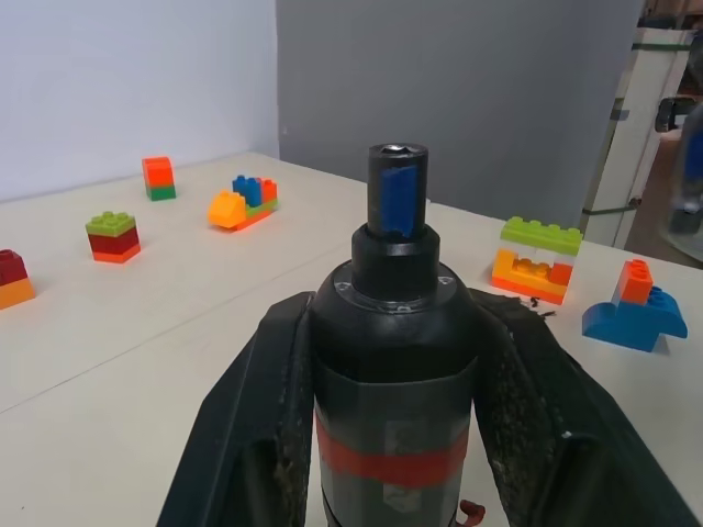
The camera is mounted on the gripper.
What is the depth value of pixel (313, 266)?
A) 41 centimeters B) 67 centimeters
A)
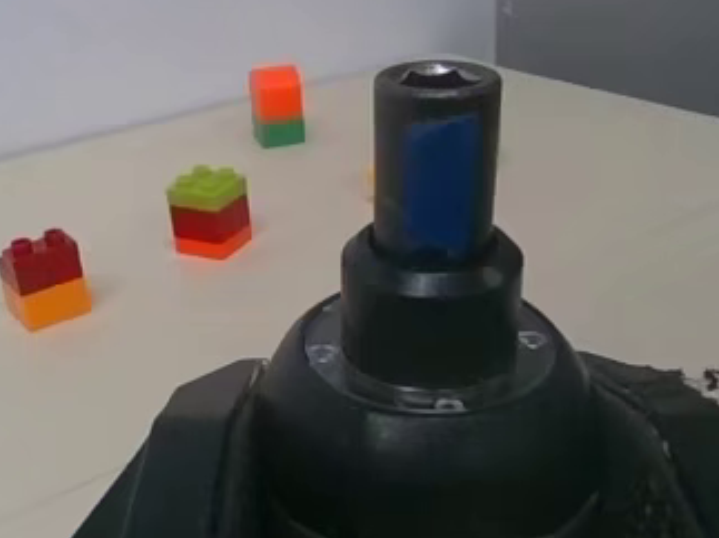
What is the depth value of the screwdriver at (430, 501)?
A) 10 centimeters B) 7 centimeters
B)
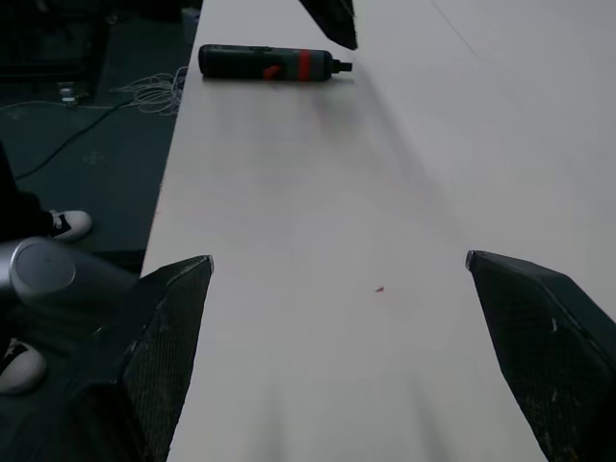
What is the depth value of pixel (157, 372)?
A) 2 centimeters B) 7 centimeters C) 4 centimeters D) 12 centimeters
B)
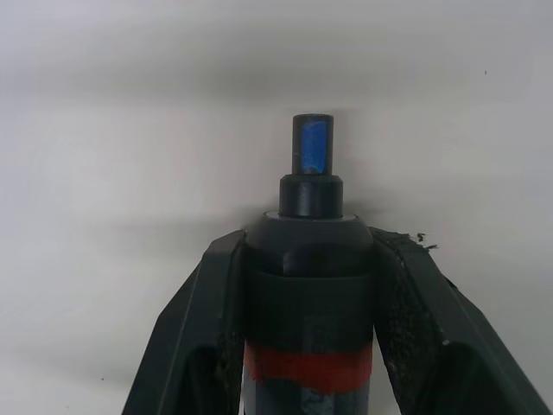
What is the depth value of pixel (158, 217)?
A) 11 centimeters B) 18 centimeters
A)
